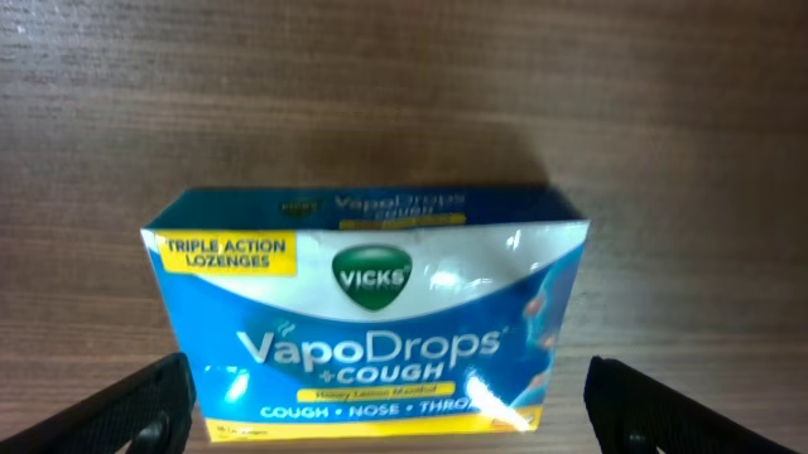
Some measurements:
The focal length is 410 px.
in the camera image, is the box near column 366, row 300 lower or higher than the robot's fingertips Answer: higher
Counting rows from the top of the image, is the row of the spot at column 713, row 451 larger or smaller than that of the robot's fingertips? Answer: larger
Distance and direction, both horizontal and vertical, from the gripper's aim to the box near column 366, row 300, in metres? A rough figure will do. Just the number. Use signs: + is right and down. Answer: -0.01, -0.01
